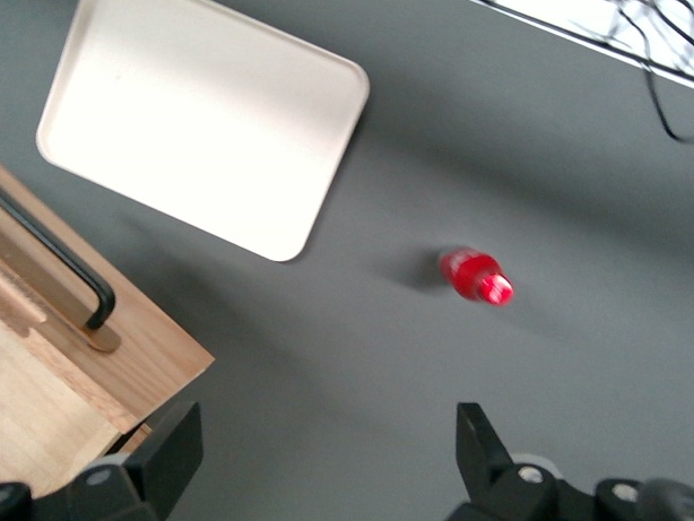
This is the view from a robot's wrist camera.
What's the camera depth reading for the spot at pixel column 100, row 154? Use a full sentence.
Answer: In camera coordinates, the spot at pixel column 100, row 154 has a depth of 588mm.
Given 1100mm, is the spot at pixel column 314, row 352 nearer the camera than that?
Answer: Yes.
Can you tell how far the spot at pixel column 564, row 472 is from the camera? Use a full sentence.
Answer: The spot at pixel column 564, row 472 is at a depth of 595mm.
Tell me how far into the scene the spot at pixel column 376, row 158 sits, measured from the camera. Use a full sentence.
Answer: As far as I can tell, the spot at pixel column 376, row 158 is 570mm from the camera.
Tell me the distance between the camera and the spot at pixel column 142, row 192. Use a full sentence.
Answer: The spot at pixel column 142, row 192 sits 590mm from the camera.
